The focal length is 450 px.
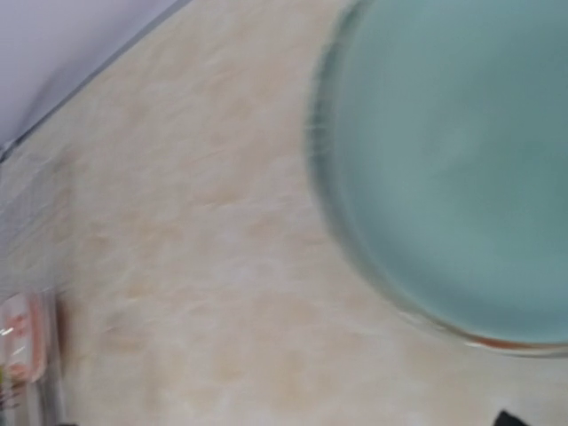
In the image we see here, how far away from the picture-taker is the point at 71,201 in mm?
529

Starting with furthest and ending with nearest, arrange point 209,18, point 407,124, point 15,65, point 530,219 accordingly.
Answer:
point 15,65 → point 209,18 → point 407,124 → point 530,219

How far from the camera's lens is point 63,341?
0.501 meters

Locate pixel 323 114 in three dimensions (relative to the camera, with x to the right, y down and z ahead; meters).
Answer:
(0.024, -0.055, 0.247)

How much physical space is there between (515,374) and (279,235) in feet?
0.547

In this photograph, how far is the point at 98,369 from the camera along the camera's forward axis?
1.434ft

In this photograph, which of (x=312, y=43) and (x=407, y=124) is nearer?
(x=407, y=124)

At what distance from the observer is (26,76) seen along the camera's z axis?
1.900 feet

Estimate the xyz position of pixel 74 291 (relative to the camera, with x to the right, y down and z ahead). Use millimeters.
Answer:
(-238, 91, 494)

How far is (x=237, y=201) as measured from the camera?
33.1 centimetres

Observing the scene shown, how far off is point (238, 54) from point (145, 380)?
291 mm

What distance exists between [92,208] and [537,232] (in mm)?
446

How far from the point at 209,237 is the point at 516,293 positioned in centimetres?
23.3

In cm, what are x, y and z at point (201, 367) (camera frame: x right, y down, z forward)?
(-5.9, 11.8, 33.3)

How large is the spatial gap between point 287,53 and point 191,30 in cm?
13.9

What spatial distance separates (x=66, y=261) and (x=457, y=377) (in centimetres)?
46.7

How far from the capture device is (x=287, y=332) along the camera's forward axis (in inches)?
11.21

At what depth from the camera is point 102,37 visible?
517mm

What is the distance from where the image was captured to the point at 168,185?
0.392 metres

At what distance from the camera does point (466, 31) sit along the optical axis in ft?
0.685

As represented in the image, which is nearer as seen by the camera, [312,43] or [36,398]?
[312,43]

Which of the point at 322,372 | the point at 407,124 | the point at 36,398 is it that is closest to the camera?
the point at 407,124

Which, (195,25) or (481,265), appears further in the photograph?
(195,25)
